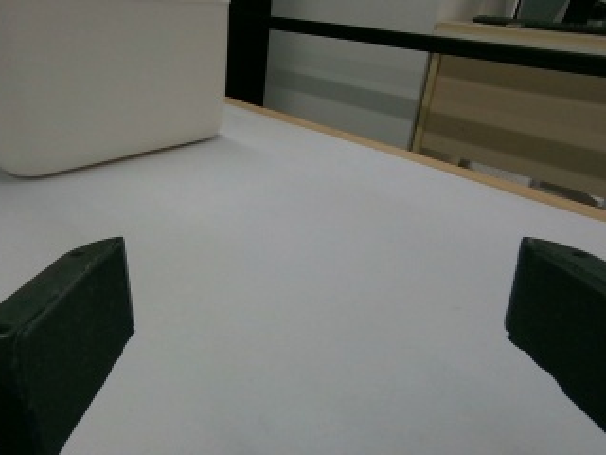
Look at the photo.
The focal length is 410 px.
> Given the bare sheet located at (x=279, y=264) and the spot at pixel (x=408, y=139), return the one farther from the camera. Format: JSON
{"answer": "spot at pixel (x=408, y=139)"}
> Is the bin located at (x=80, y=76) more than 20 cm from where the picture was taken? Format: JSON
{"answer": true}
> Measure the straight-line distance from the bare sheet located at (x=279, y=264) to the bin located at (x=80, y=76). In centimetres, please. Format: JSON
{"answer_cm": 23.4}
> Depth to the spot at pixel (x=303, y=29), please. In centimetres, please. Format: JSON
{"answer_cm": 142.0}
